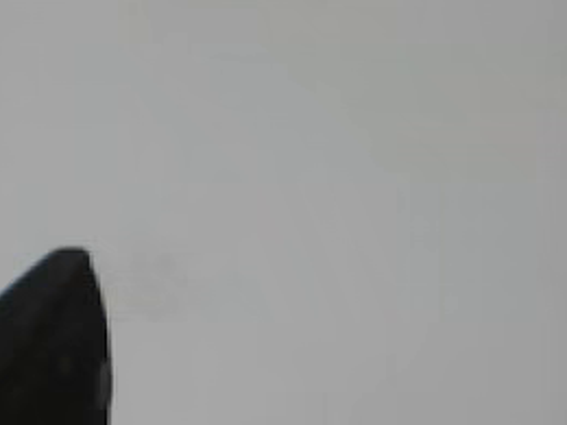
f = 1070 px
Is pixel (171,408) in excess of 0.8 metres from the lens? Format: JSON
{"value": false}
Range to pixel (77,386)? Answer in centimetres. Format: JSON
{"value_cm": 11.2}
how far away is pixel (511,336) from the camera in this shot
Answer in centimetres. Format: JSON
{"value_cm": 34.6}
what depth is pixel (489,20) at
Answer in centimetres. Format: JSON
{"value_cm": 41.8}
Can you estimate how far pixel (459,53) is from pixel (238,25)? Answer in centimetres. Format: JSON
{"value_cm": 8.8}
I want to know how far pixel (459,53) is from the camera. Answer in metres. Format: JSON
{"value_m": 0.410}
